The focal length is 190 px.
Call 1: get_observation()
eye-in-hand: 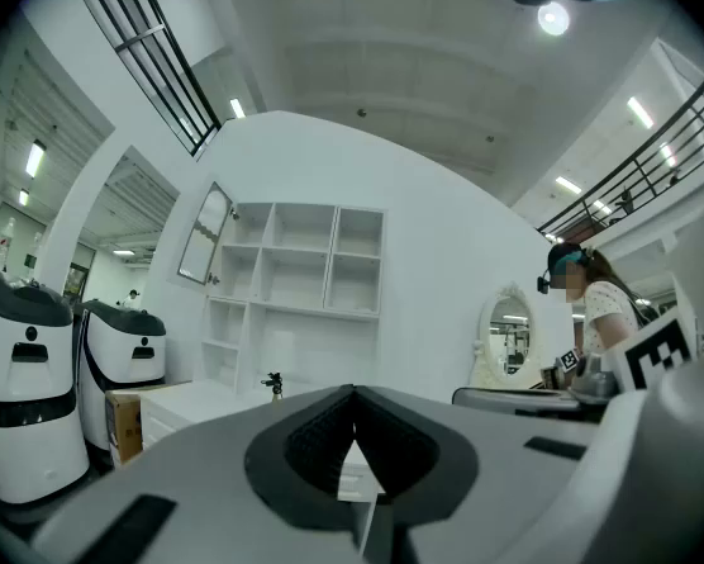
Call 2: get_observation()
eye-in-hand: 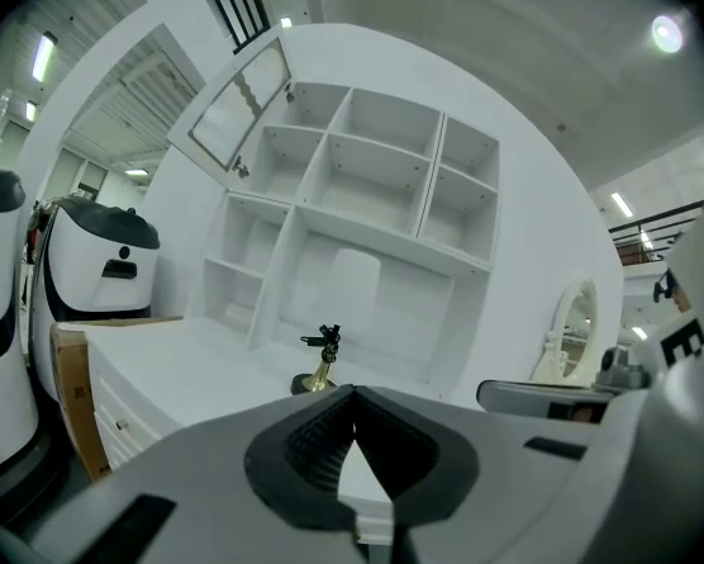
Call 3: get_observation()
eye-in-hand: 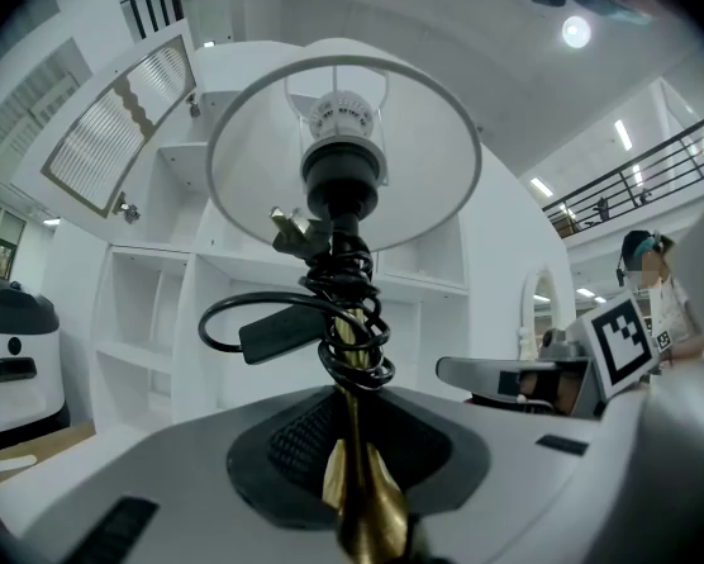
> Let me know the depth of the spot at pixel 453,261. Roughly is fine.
566 mm
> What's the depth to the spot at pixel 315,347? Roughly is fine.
617 mm
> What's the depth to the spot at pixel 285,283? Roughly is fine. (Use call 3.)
573 mm
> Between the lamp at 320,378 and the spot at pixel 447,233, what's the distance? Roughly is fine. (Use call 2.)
806 mm
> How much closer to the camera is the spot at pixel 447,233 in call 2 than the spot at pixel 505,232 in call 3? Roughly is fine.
165 mm
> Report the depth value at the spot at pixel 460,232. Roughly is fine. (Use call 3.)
551 mm
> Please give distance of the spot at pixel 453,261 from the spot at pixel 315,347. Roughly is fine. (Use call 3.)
533 mm
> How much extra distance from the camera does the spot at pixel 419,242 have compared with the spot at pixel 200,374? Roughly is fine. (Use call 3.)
383 mm
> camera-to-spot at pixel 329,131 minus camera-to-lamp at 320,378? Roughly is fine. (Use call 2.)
163 mm
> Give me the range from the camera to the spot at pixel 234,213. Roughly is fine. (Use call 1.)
1140 mm
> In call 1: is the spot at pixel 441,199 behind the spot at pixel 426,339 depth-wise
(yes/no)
yes
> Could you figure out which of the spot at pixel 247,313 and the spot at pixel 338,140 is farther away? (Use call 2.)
the spot at pixel 247,313
